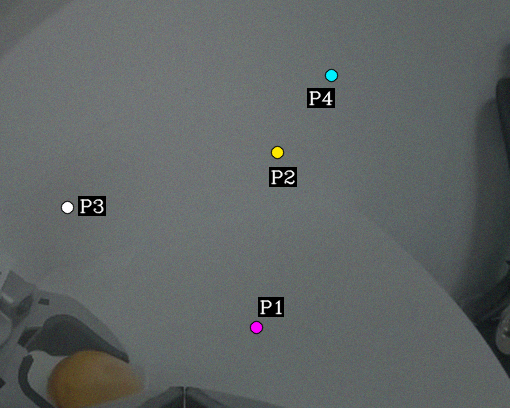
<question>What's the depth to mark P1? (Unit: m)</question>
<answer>0.243</answer>
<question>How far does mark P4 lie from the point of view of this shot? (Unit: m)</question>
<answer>0.428</answer>
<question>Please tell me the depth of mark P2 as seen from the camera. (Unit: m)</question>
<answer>0.464</answer>
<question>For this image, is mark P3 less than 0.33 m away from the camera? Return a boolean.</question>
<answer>false</answer>
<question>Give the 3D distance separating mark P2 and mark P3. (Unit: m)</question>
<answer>0.492</answer>
